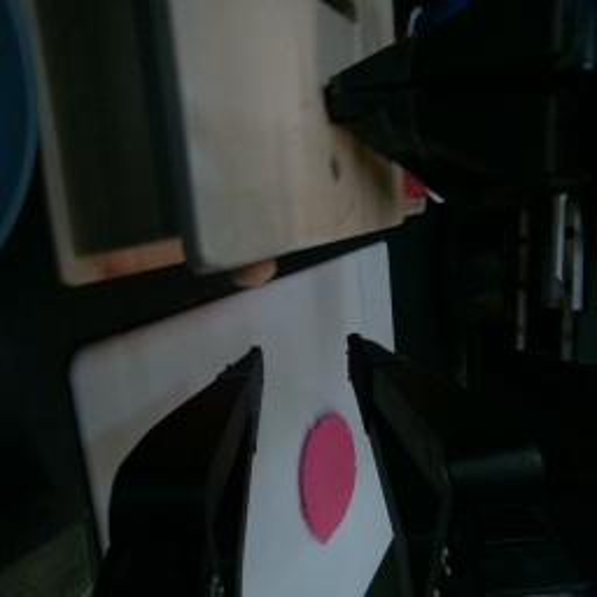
The surface at <52, 453> closer than the surface at <218, 38>? True or false? False
The surface at <255, 194> closer than the surface at <89, 357>? True or false? True
The surface at <45, 232> closer than the surface at <187, 292>? True or false? True
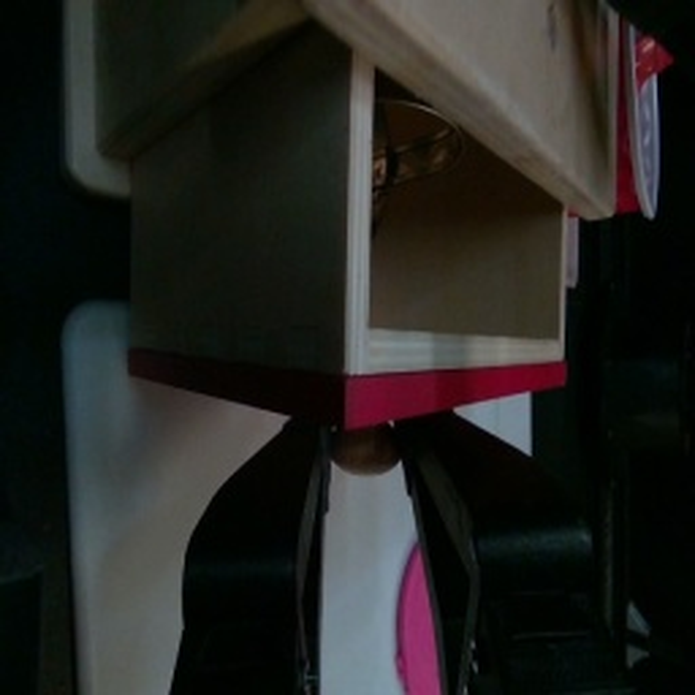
The surface at <80, 147> closer than the surface at <351, 69>? True or false? False
